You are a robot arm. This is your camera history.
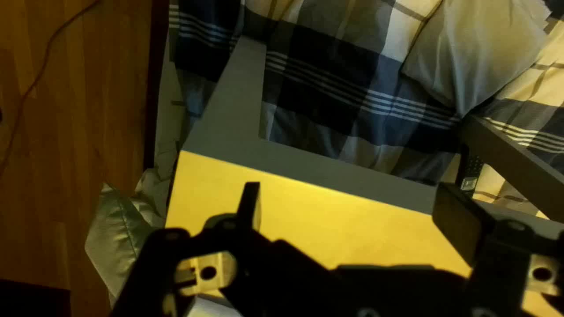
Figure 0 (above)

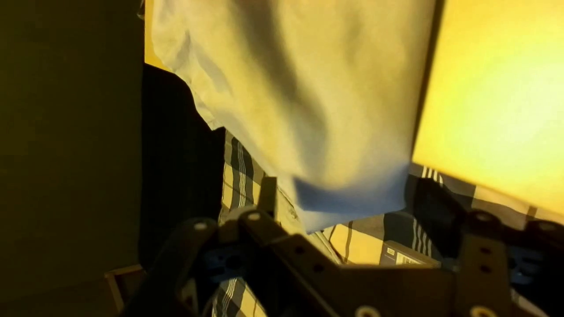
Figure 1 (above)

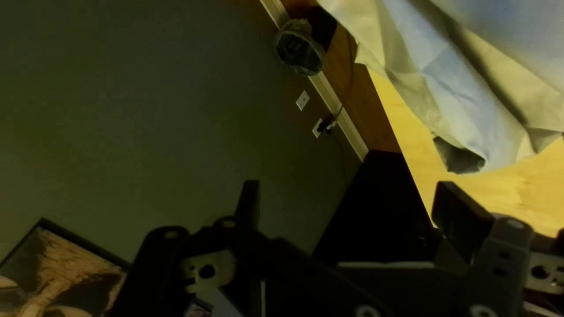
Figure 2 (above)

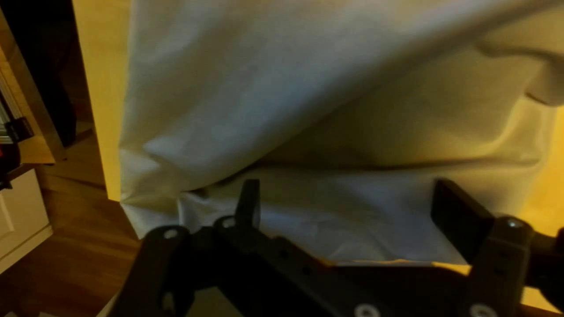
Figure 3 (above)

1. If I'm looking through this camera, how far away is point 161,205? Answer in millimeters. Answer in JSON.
{"answer_mm": 221}
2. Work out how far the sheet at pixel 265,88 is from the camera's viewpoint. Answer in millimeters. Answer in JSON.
{"answer_mm": 156}
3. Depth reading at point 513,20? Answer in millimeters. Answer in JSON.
{"answer_mm": 119}
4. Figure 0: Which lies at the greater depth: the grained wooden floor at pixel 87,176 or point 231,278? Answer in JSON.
{"answer": "grained wooden floor at pixel 87,176"}
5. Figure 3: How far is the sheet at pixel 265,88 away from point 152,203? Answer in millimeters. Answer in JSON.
{"answer_mm": 121}
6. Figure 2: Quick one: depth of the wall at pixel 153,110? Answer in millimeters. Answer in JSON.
{"answer_mm": 1262}
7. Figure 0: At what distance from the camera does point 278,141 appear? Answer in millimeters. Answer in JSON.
{"answer_mm": 641}
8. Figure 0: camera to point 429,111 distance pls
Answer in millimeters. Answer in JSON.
{"answer_mm": 644}
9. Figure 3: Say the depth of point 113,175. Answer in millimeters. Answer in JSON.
{"answer_mm": 278}
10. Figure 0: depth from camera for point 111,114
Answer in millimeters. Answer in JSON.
{"answer_mm": 1285}
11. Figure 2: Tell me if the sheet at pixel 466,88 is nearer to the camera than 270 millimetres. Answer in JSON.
{"answer": true}
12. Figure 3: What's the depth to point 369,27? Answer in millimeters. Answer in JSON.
{"answer_mm": 127}
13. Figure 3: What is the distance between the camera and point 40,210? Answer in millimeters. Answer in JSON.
{"answer_mm": 1933}
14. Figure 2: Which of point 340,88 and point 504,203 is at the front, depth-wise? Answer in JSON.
{"answer": "point 504,203"}
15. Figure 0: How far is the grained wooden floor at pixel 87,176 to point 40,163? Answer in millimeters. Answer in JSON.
{"answer_mm": 195}
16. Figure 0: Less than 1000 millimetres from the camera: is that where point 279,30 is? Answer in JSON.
{"answer": true}
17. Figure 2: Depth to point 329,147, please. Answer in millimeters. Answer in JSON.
{"answer_mm": 1989}
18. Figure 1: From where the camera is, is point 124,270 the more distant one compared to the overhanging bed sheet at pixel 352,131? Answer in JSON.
{"answer": true}
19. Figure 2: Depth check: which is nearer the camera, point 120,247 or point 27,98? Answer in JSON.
{"answer": "point 27,98"}
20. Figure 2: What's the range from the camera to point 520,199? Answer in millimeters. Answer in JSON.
{"answer_mm": 346}
